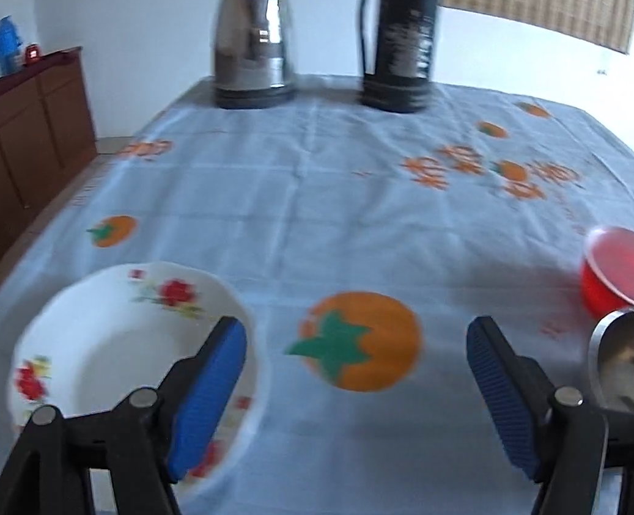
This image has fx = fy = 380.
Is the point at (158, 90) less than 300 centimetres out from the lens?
yes
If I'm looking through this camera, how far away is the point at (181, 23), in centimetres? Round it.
roughly 166 centimetres
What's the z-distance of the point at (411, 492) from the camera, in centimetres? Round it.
roughly 18 centimetres
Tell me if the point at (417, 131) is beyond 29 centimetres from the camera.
yes
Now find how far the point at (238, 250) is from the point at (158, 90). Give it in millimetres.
roughly 2085 millimetres
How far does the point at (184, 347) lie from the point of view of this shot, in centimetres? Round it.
roughly 25 centimetres
